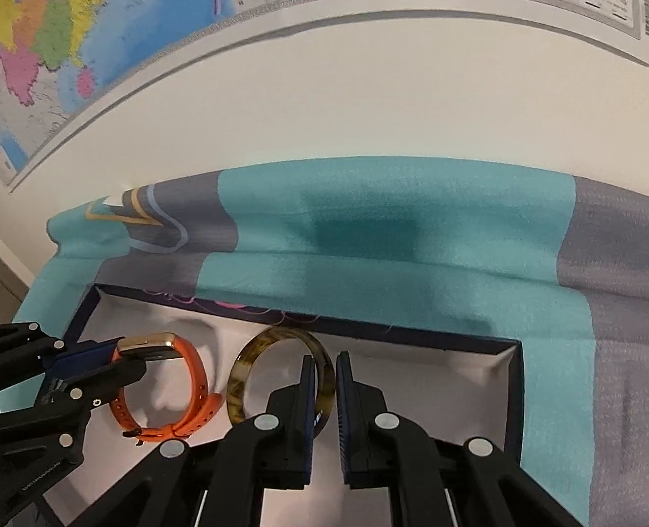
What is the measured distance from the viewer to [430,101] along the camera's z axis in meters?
0.151

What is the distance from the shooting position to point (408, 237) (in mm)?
199

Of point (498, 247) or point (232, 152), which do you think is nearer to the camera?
point (498, 247)

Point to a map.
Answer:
(124, 22)

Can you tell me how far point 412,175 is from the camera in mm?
177

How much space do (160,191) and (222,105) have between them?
11.1 cm

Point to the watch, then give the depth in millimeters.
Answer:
[196,383], 137 millimeters

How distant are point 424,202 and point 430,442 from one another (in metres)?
0.150

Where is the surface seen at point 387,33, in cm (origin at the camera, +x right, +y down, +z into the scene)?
(3.4, -12.6, 12.7)

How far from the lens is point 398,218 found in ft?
0.632

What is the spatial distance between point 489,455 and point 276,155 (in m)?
0.213

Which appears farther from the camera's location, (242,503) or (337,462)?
(337,462)

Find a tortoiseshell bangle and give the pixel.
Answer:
(243, 373)

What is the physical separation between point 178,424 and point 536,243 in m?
0.244

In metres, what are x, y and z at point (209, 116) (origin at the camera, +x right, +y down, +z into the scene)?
(-0.085, -0.111, 0.195)

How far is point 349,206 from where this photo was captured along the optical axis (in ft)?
0.652

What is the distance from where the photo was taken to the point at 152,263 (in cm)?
23.6

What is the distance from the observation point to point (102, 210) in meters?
0.290

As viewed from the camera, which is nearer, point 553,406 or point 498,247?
point 553,406

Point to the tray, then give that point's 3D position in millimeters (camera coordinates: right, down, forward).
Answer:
(470, 393), at (69, 60, 121)

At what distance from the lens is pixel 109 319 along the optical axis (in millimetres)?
197
